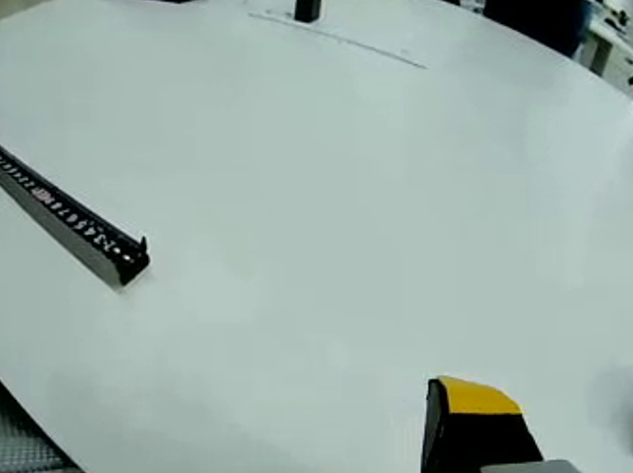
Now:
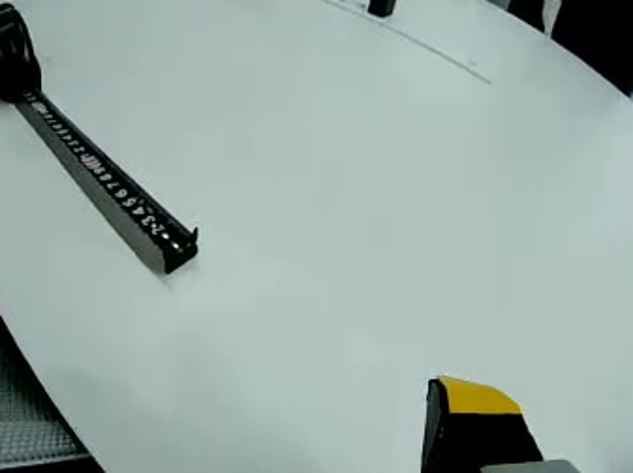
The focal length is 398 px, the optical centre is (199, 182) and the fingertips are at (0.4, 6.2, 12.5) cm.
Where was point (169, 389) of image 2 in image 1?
[140, 393]
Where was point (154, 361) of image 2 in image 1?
[121, 368]
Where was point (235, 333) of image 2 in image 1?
[196, 333]
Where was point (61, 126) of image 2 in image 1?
[10, 166]
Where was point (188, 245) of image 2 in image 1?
[139, 256]
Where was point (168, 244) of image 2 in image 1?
[120, 258]
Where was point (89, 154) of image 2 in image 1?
[39, 187]
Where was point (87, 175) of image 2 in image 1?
[39, 206]
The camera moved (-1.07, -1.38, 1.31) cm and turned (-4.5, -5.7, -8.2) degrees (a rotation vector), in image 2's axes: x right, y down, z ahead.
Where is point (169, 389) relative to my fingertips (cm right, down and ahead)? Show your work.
Match in image 1: (140, 393)
Lens distortion: large, but it mostly cancels out here
Without the rotation = (140, 393) rotated by (4.5, 5.7, 8.2) degrees = (156, 345)
Parallax in y = 345 - 389 = -44 px
Pixels from centre = 345 - 182 = 163 px
Depth = (focal length * move down - pixels from centre * move ahead) / parallax = (398 * (-1.38) - 163 * 1.31) / (-44) = (-549.24 - 213.53) / (-44) = -762.77 / (-44) = 17.3 cm
Right of the camera ≈ -1.4 cm
Down from the camera ≈ 10.0 cm
From the fingertips = (right, down, depth) - fingertips = (-1.4, 10.0, 17.3) - (0.4, 6.2, 12.5) = (-1.8, 3.8, 4.8) cm
Between the fingers? no
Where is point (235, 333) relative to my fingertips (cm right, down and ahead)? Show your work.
Match in image 1: (196, 333)
Lens distortion: small
Without the rotation = (196, 333) rotated by (4.5, 5.7, 8.2) degrees = (216, 299)
Parallax in y = 299 - 333 = -34 px
Pixels from centre = 299 - 182 = 117 px
Depth = (focal length * move down - pixels from centre * move ahead) / parallax = (398 * (-1.38) - 117 * 1.31) / (-34) = (-549.24 - 153.27) / (-34) = -702.51 / (-34) = 20.7 cm
Right of the camera ≈ 2.0 cm
Down from the camera ≈ 8.2 cm
From the fingertips = (right, down, depth) - fingertips = (2.0, 8.2, 20.7) - (0.4, 6.2, 12.5) = (1.6, 2.0, 8.2) cm
Between the fingers? no
